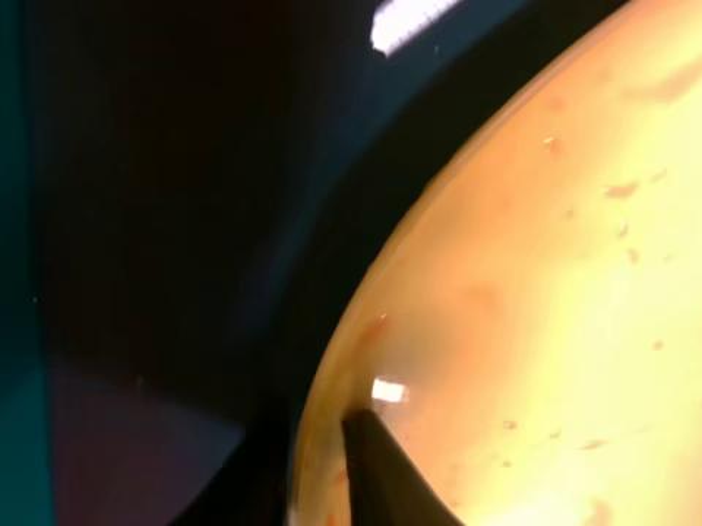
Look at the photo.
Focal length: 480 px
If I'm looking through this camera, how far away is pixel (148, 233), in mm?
77 millimetres
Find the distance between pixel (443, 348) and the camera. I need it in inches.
3.6 inches
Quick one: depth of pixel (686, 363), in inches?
4.0 inches
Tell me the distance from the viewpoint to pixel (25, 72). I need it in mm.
66 millimetres
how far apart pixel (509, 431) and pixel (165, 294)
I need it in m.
0.075 metres
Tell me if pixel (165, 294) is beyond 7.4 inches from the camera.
nope
